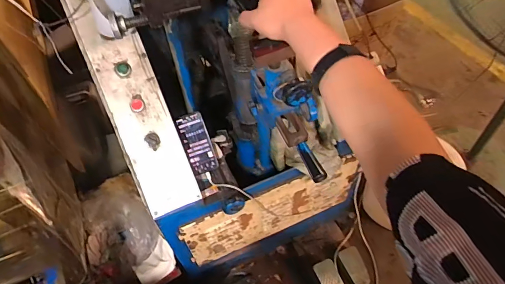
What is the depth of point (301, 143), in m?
0.647
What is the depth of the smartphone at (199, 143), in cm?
95.0
